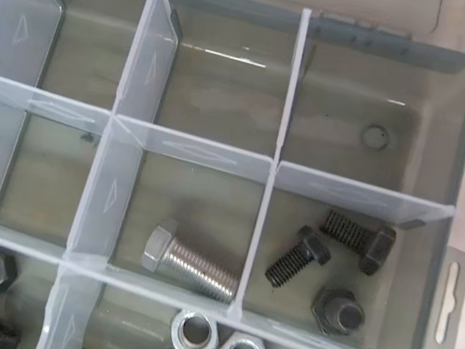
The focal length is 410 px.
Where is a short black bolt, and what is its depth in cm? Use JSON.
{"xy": [309, 251], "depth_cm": 20.4}
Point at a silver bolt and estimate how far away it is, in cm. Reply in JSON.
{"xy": [170, 259], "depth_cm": 20.7}
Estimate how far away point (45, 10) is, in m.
0.231
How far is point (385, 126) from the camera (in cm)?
22.4
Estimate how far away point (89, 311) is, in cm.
21.6
